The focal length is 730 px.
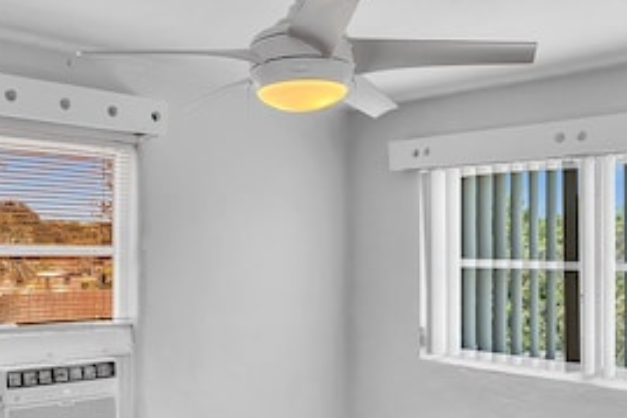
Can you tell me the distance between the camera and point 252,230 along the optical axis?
355 cm

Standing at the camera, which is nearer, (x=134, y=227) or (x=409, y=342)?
(x=134, y=227)

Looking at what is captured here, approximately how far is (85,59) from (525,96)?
76.0 inches

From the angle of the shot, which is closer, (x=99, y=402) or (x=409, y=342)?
(x=99, y=402)

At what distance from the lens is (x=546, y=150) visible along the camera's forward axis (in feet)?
10.9

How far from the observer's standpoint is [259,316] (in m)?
3.56

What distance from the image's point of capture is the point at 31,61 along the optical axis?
8.99 feet

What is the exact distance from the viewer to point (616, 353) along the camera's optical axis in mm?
3288

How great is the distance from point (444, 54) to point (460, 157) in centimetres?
161

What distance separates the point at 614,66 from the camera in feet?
10.5

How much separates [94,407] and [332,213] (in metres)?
1.73

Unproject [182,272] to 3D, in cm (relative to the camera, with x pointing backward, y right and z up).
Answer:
(-322, -59, -29)

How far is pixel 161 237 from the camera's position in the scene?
313 centimetres

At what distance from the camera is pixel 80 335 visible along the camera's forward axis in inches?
112

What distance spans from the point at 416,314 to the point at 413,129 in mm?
935

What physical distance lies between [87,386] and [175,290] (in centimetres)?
60

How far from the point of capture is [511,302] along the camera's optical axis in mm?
3618

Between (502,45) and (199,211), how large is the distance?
172 cm

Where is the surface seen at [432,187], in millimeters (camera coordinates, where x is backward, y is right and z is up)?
(-3835, 590, 92)

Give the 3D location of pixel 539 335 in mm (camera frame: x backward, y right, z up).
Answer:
(-3499, 1043, -600)
